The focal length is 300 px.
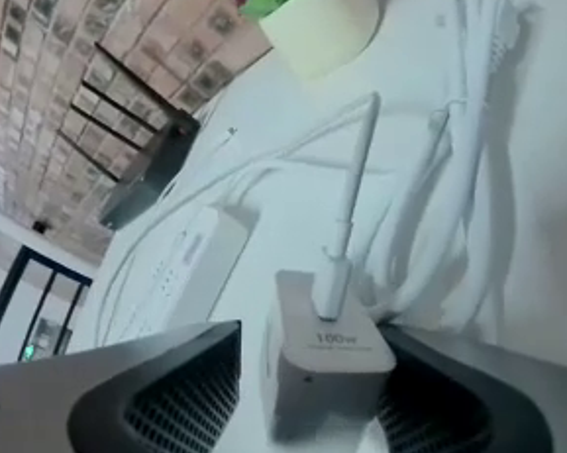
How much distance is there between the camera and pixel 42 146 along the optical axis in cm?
81.5

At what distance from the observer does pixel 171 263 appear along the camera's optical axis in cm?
22.5

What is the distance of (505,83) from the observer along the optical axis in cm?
11.4

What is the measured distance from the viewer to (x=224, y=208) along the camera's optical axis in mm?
271

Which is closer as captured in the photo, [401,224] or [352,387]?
[352,387]

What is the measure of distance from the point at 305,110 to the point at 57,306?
81.97 inches

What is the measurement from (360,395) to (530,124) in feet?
0.414

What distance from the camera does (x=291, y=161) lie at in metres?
0.226

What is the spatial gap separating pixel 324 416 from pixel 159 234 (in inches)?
13.31

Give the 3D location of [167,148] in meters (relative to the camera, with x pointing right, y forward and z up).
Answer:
(-0.181, 0.437, 0.118)

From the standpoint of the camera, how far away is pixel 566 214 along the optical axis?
0.078 m

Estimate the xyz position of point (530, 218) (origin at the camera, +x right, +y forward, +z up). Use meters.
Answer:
(0.090, 0.087, 0.000)

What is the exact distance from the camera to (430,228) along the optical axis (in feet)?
0.394

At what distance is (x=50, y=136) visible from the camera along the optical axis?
75.9 centimetres

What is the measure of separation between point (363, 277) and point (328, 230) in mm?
41

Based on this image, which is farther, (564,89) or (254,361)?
(254,361)

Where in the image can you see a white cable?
[356, 171]

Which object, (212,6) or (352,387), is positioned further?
(212,6)
